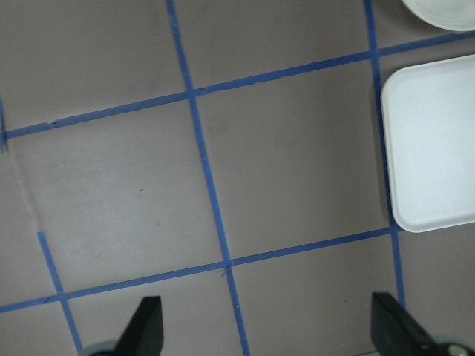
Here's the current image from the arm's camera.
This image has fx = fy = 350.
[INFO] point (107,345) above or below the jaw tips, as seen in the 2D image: below
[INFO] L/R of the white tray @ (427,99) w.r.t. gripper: right
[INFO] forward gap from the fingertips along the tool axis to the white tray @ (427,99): 0.308 meters
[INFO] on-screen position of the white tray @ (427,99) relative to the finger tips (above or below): above
